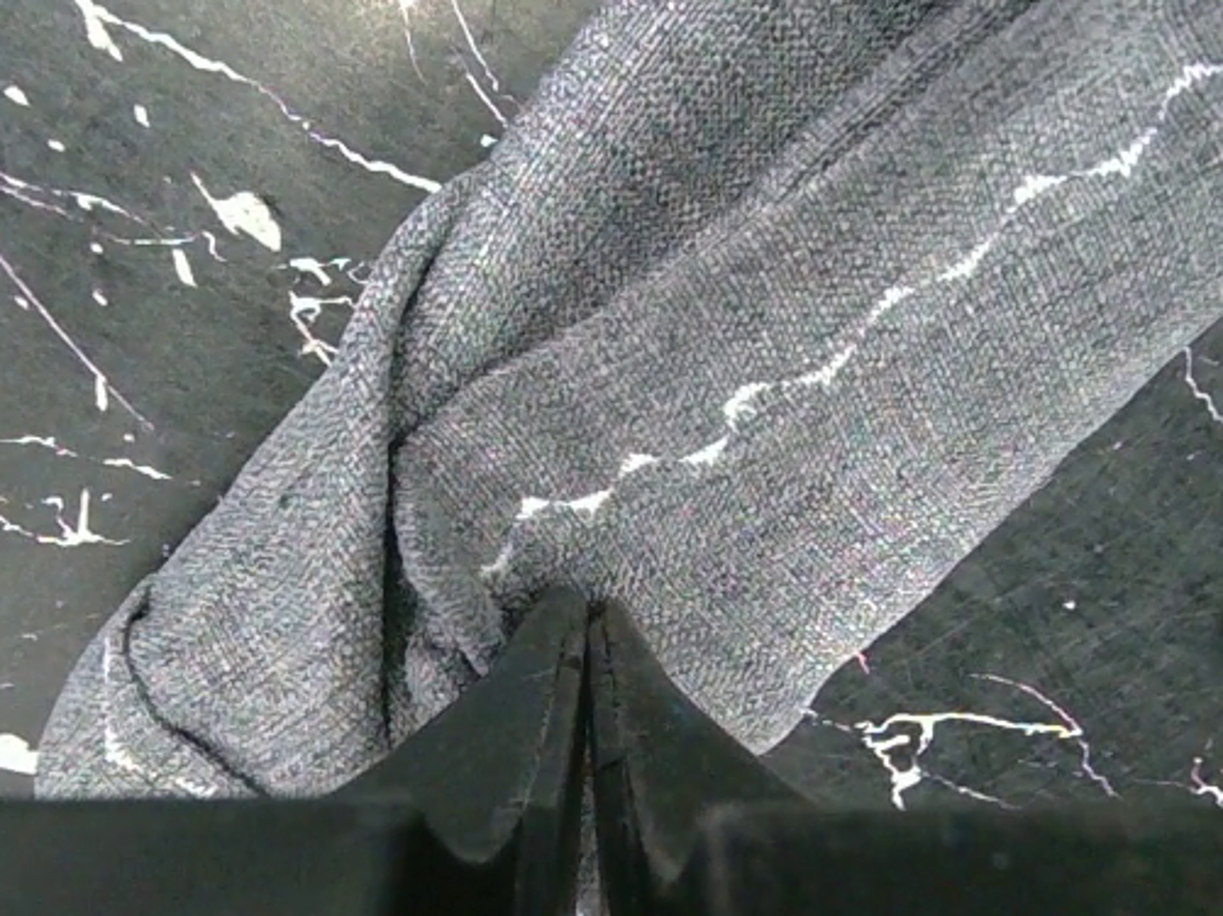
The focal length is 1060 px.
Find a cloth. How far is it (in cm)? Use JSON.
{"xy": [941, 133], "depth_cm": 12.7}
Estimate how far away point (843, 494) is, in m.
0.143
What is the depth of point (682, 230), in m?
0.131
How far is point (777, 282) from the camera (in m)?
0.131
